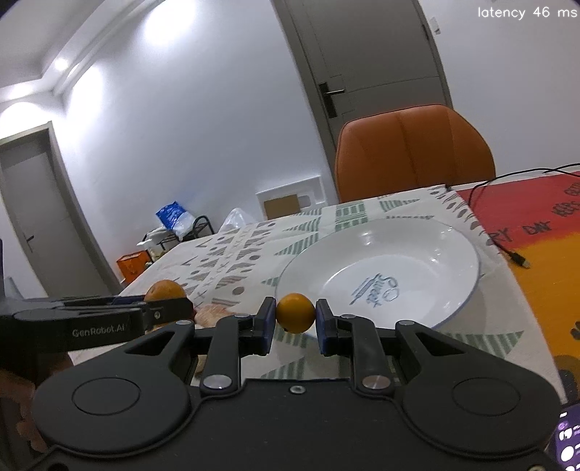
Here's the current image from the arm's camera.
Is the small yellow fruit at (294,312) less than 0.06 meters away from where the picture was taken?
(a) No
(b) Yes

a

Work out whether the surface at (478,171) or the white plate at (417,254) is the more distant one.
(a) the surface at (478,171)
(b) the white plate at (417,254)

a

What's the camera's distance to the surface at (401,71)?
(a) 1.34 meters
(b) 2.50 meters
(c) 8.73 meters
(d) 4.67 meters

a

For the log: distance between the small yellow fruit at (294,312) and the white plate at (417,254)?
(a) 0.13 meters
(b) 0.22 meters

b

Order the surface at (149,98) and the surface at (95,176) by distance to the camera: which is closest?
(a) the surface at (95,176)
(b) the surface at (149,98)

b

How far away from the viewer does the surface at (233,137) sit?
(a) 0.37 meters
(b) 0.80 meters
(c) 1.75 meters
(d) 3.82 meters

c

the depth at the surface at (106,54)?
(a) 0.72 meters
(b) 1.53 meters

b

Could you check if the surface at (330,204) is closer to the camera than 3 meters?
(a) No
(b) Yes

b

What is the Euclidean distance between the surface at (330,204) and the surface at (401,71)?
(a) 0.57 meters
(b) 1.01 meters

b

